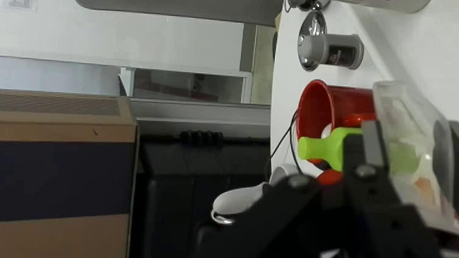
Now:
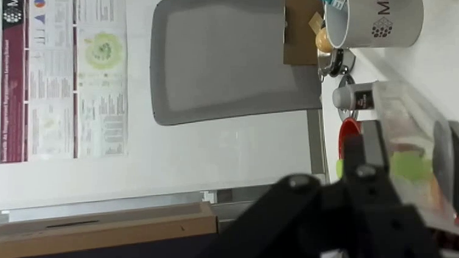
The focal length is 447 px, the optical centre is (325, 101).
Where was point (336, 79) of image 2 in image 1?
[304, 13]
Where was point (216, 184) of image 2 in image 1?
[136, 62]
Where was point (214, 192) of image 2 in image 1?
[132, 70]
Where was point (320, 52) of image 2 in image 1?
out of view
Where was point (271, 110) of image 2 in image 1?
[217, 16]
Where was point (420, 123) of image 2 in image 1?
moved
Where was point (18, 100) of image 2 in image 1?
out of view
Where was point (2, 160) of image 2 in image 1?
out of view
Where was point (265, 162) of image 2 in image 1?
[194, 51]
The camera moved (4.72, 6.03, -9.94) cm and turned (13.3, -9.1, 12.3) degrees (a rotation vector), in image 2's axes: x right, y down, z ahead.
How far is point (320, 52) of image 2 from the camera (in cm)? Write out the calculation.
Match in image 1: out of view, so can't triangulate
Depth ≈ 80.3 cm
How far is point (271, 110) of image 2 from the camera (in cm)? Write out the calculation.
Match in image 1: (217, 16)
Lens distortion: small
Without the rotation = (217, 16) rotated by (-13.3, 9.1, -12.3) degrees = (287, 138)
Parallax in y = 138 − 110 = 28 px
Pixels from centre = 138 − 101 = 37 px
Depth = (focal length × move down − pixels from centre × move ahead) ÷ parallax = (447 × 6.03 − 37 × (-9.94)) ÷ 28 = (2695.41 − (-367.78)) ÷ 28 = 3063.19 ÷ 28 = 109.4 cm
